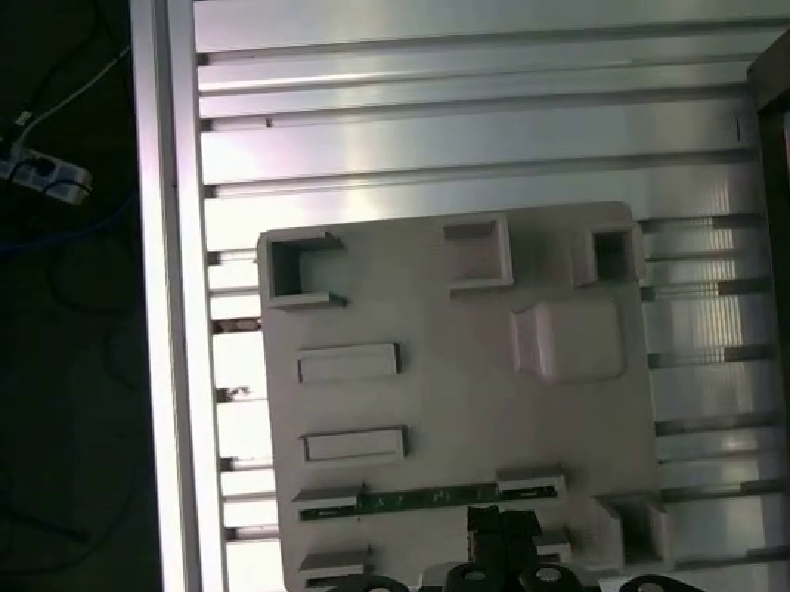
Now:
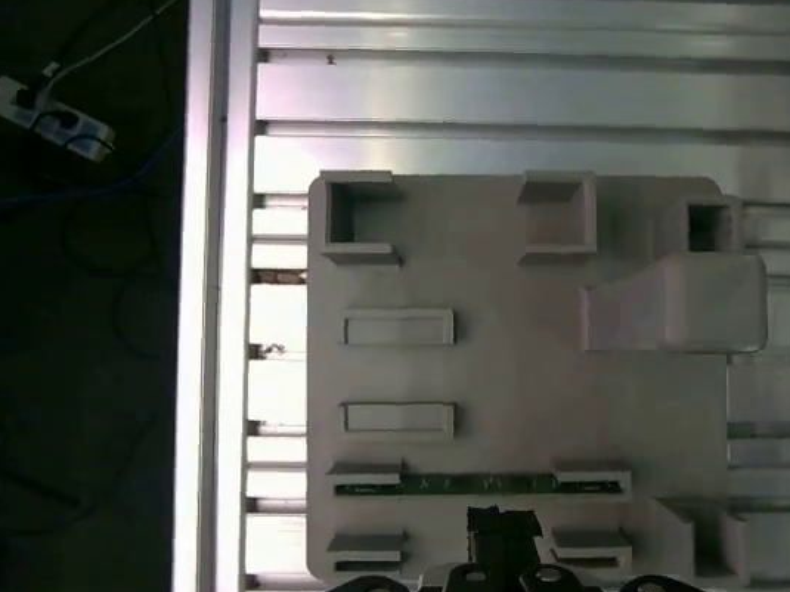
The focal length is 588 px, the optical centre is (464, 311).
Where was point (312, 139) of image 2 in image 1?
[258, 197]
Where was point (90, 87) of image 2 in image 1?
[64, 133]
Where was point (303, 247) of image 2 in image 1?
[257, 296]
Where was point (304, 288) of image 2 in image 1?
[261, 335]
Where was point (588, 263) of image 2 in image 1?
[513, 291]
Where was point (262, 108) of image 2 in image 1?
[208, 174]
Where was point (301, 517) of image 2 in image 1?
[276, 541]
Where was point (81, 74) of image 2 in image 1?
[54, 120]
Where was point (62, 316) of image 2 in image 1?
[56, 358]
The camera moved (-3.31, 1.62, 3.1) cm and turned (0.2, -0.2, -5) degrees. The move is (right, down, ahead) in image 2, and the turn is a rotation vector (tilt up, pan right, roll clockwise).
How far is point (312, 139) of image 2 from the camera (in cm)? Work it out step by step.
Match in image 1: (258, 197)
Lens distortion: small
With the camera's turn undone = (258, 197) rotated by (-0.2, 0.2, 5) degrees = (271, 182)
Disparity in y = 182 - 139 = 43 px
Pixels from centre = 182 - 311 = -129 px
Depth = (focal length * move down - pixels from centre * move ahead) / disparity = (588 * 1.62 - (-129) * 3.1) / 43 = (952.56 - (-399.9)) / 43 = 1352.46 / 43 = 31.5 cm
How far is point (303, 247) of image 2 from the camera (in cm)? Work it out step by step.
Match in image 1: (257, 296)
Lens distortion: small
With the camera's turn undone = (257, 296) rotated by (-0.2, 0.2, 5) degrees = (261, 280)
Disparity in x = 261 - 303 = -42 px
Pixels from centre = 261 - 464 = -203 px
Depth = (focal length * move right - pixels from centre * move ahead) / disparity = (588 * (-3.31) - (-203) * 3.1) / (-42) = (-1946.28 - (-629.3)) / (-42) = -1316.98 / (-42) = 31.4 cm
